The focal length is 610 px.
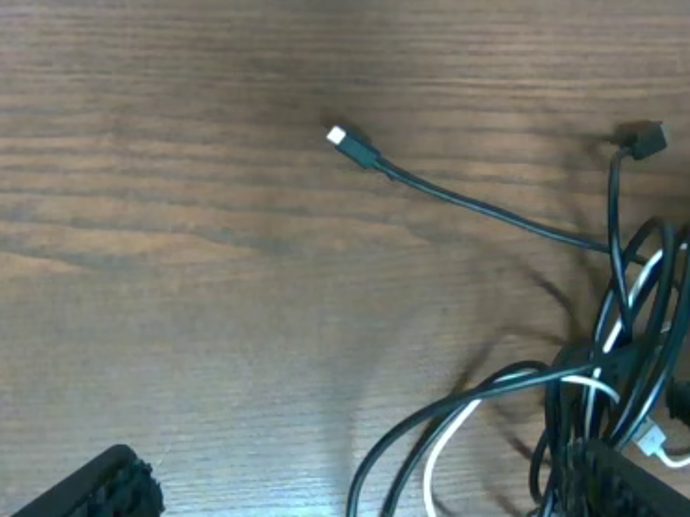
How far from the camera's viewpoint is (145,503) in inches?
3.84

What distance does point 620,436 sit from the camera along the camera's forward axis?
10.91 inches

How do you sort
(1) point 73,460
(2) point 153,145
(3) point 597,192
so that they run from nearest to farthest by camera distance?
(1) point 73,460, (2) point 153,145, (3) point 597,192

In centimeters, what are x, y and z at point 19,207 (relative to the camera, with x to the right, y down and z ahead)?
(-16.0, -2.5, 29.9)

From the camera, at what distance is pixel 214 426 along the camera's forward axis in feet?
0.967

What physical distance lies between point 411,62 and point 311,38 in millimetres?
56

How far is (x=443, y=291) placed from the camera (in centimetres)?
31.7

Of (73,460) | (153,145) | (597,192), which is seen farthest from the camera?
(597,192)

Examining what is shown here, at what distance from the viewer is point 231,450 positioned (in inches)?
11.57

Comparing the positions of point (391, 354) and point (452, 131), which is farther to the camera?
point (452, 131)

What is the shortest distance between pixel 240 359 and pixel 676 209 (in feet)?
0.837

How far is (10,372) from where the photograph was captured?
28.8 centimetres

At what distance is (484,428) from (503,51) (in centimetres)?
20.8

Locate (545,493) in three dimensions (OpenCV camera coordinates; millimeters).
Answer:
(101, 118, 298)

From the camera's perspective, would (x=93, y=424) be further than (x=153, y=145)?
No

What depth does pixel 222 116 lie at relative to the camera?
1.042 ft

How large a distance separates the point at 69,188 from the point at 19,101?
5.2cm

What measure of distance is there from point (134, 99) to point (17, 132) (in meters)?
0.060

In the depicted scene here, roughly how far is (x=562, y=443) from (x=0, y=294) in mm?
284

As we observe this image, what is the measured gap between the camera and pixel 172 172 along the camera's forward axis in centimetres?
31.0

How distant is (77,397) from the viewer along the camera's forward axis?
290 mm

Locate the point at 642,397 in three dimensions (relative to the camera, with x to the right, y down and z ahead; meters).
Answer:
(0.138, 0.064, 0.275)

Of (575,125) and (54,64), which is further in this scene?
(575,125)
